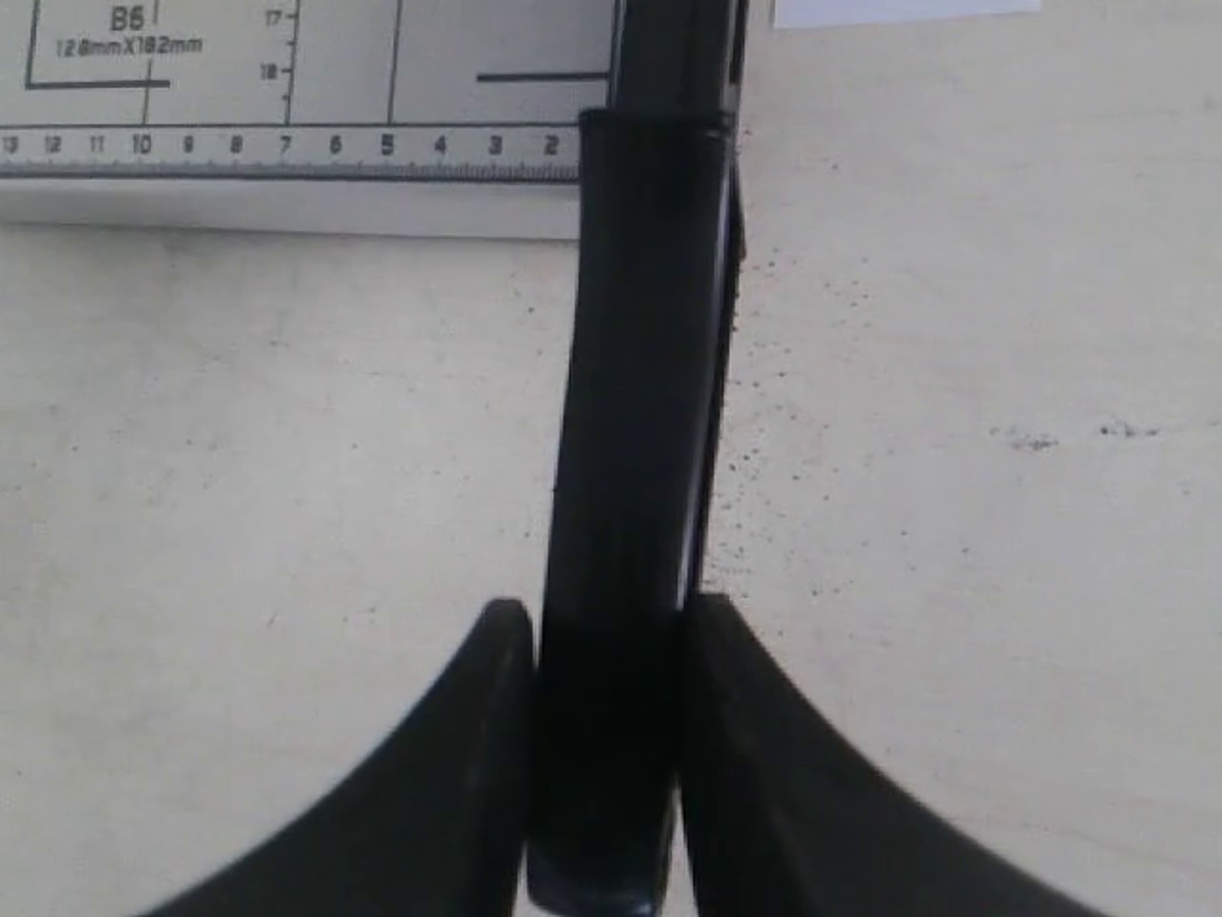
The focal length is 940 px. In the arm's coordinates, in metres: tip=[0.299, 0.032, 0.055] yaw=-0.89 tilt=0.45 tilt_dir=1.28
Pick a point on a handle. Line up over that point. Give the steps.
Handle: at (631, 383)
Where the gripper would land: (603, 669)
Offset right in the picture ≈ 0.005 m
Offset up in the picture ≈ 0.036 m
Picture right, in the arm's axes = (cos(yaw), sin(yaw)) = (cos(-0.89), sin(-0.89)) = (0.629, -0.777)
Picture up, in the arm's axes = (-sin(yaw), cos(yaw)) = (0.777, 0.629)
Move = offset right × picture right + offset up × picture up = 0.005 × (0.629, -0.777) + 0.036 × (0.777, 0.629) = (0.031, 0.019) m
Goal = tip + move = (0.299, 0.032) + (0.031, 0.019) = (0.330, 0.051) m
Distance to move = √(0.031² + 0.019²) = 0.036 m
Lined up already (within 0.02 m)? 0.036 ≥ 0.02, so no
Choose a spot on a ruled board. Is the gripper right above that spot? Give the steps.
Ruled board: at (289, 115)
Where the gripper would land: (603, 669)
Offset right in the picture ≈ -0.069 m
Offset up in the picture ≈ 0.085 m
Picture right, in the arm's axes = (cos(yaw), sin(yaw)) = (cos(-0.89), sin(-0.89)) = (0.629, -0.777)
Picture up, in the arm's axes = (-sin(yaw), cos(yaw)) = (0.777, 0.629)
Move = offset right × picture right + offset up × picture up = -0.069 × (0.629, -0.777) + 0.085 × (0.777, 0.629) = (0.023, 0.107) m
Goal = tip + move = (0.299, 0.032) + (0.023, 0.107) = (0.322, 0.139) m
Distance to move = √(0.023² + 0.107²) = 0.109 m
Lined up (within 0.02 m)? 0.109 ≥ 0.02, so no
